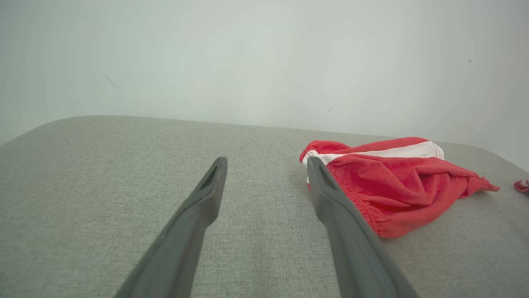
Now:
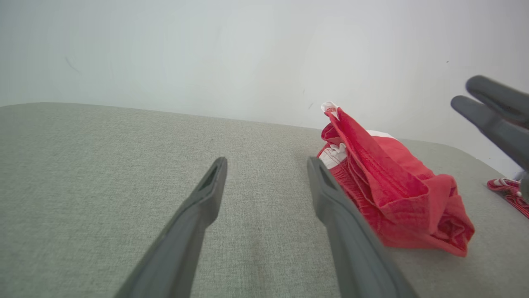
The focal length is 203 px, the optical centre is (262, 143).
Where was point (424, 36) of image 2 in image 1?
[444, 36]
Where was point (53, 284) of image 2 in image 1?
[126, 272]
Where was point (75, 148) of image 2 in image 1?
[126, 157]
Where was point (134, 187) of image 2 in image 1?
[181, 190]
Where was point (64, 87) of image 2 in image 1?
[104, 100]
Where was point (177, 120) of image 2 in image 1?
[208, 129]
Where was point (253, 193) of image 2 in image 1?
[283, 195]
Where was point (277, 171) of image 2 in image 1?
[303, 175]
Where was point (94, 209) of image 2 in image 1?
[151, 209]
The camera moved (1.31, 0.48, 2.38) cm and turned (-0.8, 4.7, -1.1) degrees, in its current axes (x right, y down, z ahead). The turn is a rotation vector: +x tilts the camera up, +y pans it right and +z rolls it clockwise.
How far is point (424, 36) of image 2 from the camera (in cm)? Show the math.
In image 1: (444, 36)
Lens distortion: too large to triangulate
Depth by eye ≈ 49.0 cm
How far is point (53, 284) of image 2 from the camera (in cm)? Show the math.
In image 1: (126, 272)
Lens distortion: too large to triangulate
Depth by eye ≈ 11.4 cm
